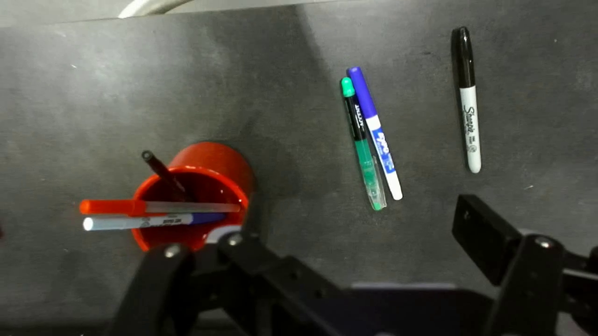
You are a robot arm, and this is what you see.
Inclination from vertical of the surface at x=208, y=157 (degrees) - 3 degrees
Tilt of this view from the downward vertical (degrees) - 21 degrees
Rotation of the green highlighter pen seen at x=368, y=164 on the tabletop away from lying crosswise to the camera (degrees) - 72 degrees
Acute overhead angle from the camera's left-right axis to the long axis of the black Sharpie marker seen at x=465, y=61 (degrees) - 75 degrees
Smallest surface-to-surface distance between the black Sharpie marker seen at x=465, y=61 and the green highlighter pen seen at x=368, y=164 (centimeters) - 8 cm
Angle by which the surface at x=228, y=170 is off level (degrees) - 88 degrees
